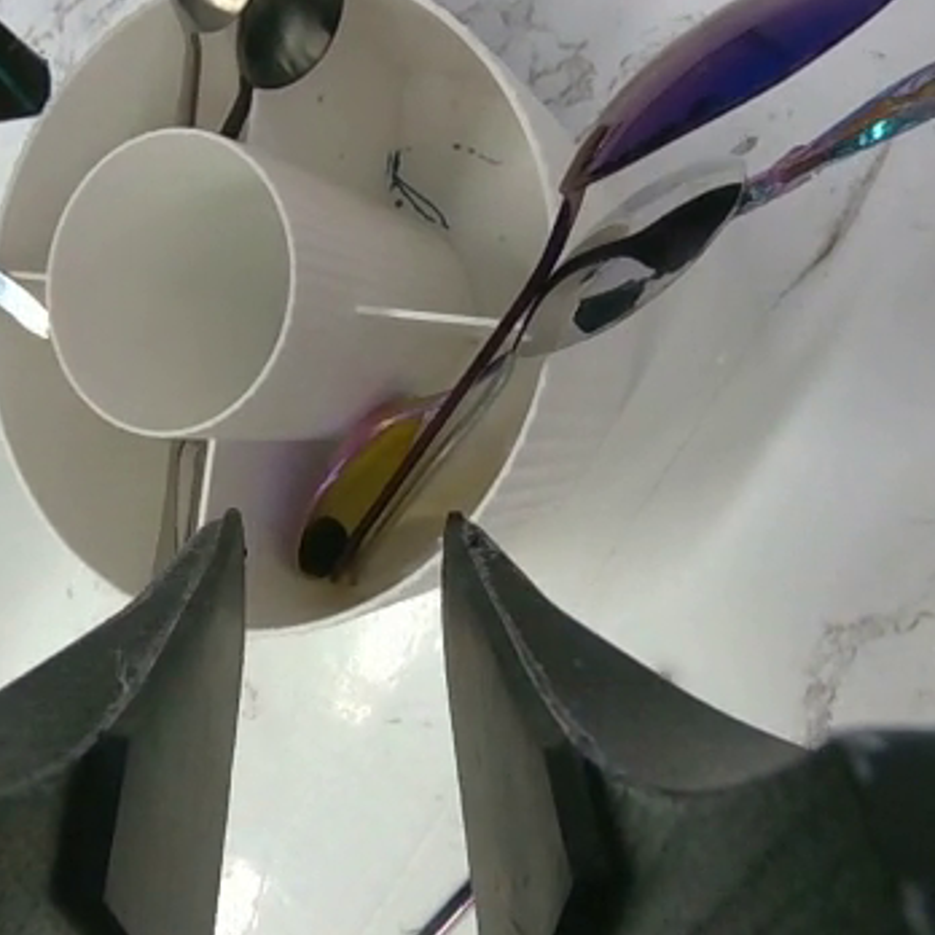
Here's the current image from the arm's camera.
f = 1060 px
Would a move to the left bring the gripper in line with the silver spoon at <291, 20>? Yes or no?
yes
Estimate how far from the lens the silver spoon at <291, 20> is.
approx. 22.3 centimetres
